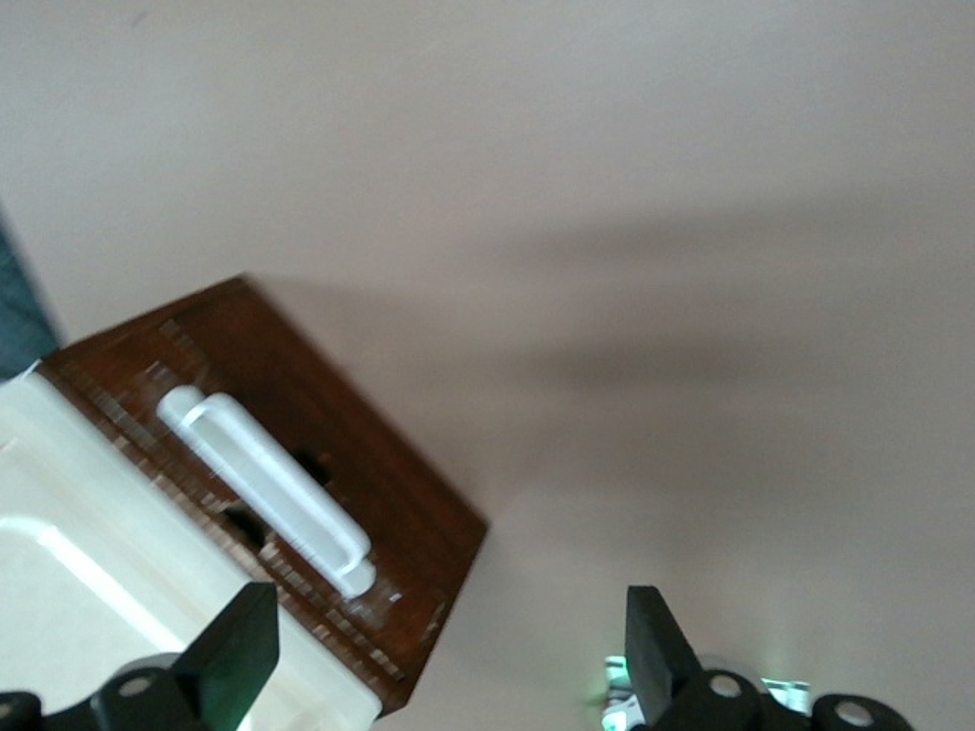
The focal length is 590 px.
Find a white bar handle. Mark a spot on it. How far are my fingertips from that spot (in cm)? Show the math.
Where the fingertips would meet: at (448, 563), depth ~ 16.3 cm
White bar handle: at (271, 488), depth ~ 43.8 cm
Forward = object depth - fingertip depth = 43.8 - 16.3 = 27.5 cm
Right of the fingertips ~ -15.1 cm
Down from the fingertips ~ 3.2 cm
Total distance = sqrt(forward**2 + right**2 + down**2) = sqrt(27.5**2 + (-15.1)**2 + 3.2**2) = 31.5 cm
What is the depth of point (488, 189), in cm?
45.6
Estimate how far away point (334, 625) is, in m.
0.42
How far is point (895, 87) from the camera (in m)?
0.36
